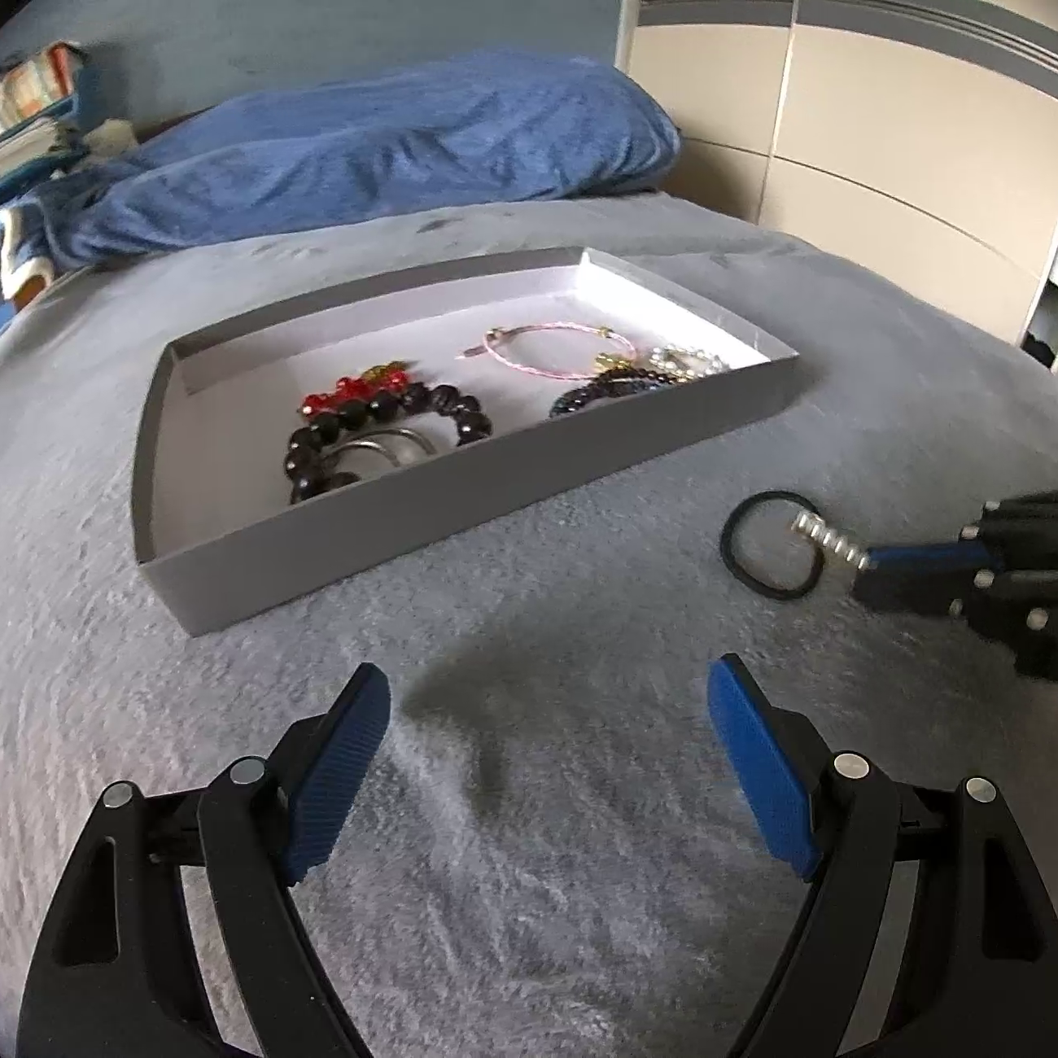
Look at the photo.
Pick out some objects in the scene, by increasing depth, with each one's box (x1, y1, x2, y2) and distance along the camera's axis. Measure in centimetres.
1. gray cardboard box: [131, 247, 795, 635], 11.2 cm
2. black bead bracelet: [284, 383, 492, 502], 16.7 cm
3. red bead bracelet: [299, 361, 412, 420], 23.1 cm
4. black bead bracelet: [549, 368, 682, 418], 23.7 cm

